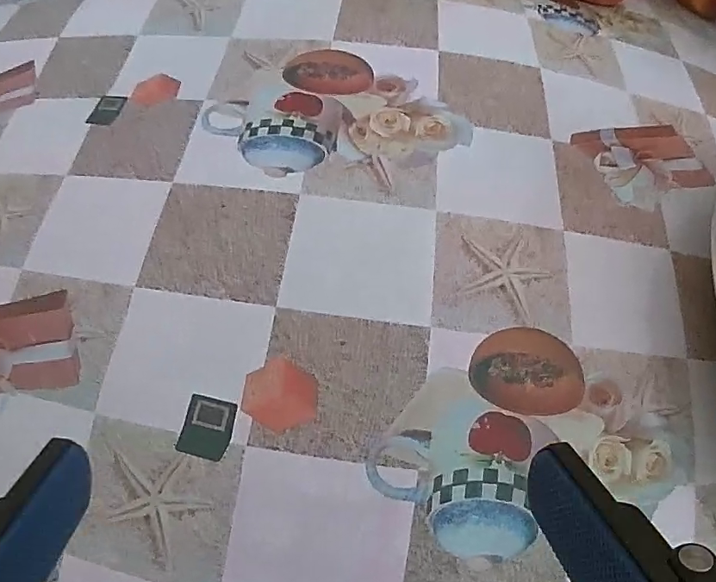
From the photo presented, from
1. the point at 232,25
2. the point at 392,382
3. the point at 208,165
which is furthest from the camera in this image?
the point at 232,25

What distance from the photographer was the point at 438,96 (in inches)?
11.52

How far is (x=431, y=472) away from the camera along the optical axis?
19.6 cm

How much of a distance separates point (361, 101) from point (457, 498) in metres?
0.214

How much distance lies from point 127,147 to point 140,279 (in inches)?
3.47

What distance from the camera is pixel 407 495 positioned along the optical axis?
192 millimetres

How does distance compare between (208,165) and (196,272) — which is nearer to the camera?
(196,272)

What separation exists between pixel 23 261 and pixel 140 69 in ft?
0.483

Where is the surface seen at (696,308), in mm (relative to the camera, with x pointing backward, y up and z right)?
(-238, -9, 179)

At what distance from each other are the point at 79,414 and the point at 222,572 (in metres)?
0.090

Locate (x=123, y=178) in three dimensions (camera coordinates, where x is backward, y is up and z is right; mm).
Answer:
(-258, 60, -124)

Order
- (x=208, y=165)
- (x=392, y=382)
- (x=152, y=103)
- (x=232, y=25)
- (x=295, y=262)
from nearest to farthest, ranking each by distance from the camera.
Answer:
(x=392, y=382)
(x=295, y=262)
(x=208, y=165)
(x=152, y=103)
(x=232, y=25)

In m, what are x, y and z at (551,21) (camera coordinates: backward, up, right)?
(-0.337, 0.196, 0.147)

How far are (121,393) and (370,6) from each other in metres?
0.293

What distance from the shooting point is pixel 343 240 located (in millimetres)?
245

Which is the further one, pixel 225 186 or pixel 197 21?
pixel 197 21

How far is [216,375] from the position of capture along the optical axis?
0.211m

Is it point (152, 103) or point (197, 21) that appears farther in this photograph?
point (197, 21)

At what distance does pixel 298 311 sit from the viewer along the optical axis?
8.94 inches

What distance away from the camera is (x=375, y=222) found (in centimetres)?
25.1

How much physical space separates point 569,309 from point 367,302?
0.096 metres

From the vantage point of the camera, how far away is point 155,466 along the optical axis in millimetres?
191

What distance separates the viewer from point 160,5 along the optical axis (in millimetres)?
326
